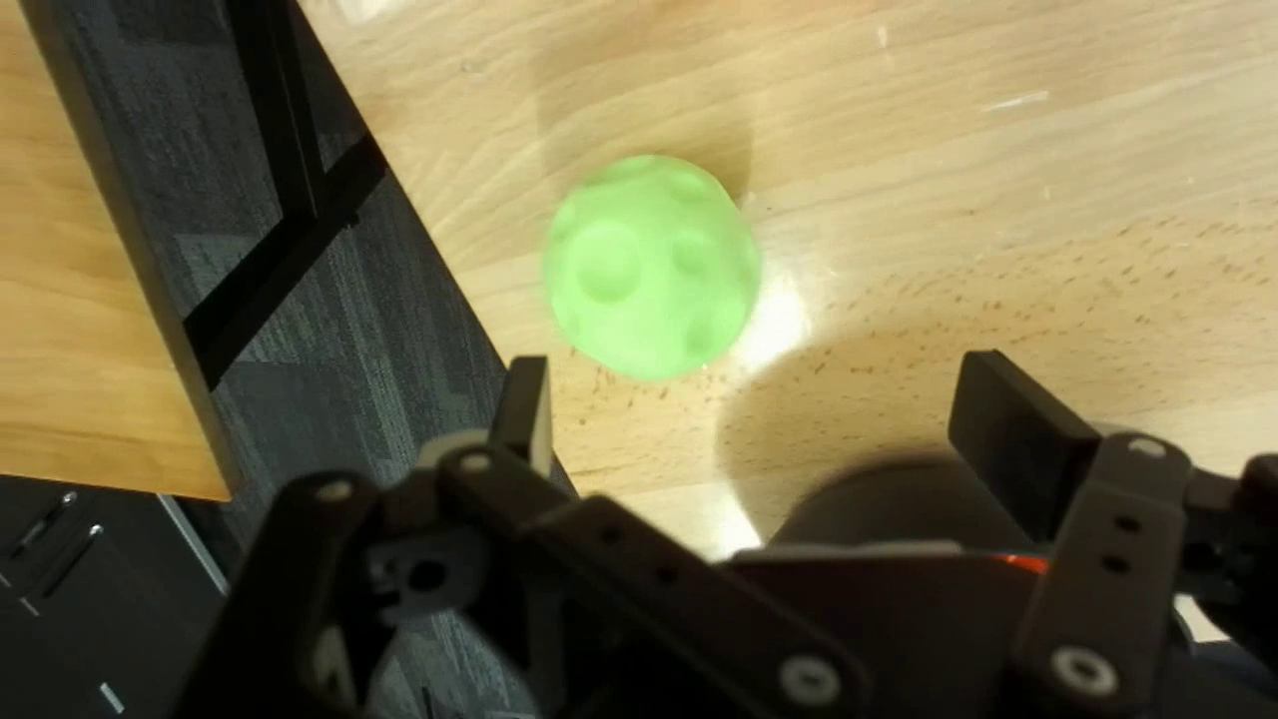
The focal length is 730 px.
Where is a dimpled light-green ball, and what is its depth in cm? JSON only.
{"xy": [652, 267], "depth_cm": 19.2}
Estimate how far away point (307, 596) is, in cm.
8.5
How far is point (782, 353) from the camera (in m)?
0.261
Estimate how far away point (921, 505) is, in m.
0.262
